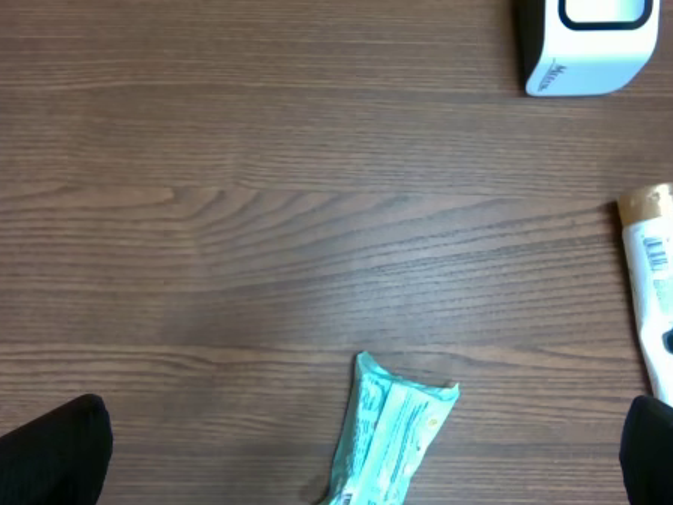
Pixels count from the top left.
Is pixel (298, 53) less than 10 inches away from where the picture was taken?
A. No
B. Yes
A
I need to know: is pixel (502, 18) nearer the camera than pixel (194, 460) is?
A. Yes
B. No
B
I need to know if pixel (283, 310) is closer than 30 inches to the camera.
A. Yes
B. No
A
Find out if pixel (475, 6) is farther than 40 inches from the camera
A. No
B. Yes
A
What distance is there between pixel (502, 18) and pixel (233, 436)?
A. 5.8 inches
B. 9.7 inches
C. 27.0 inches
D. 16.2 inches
D
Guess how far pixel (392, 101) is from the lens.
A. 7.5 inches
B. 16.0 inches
B
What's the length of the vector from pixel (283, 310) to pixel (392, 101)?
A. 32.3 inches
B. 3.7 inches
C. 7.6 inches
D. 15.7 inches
C
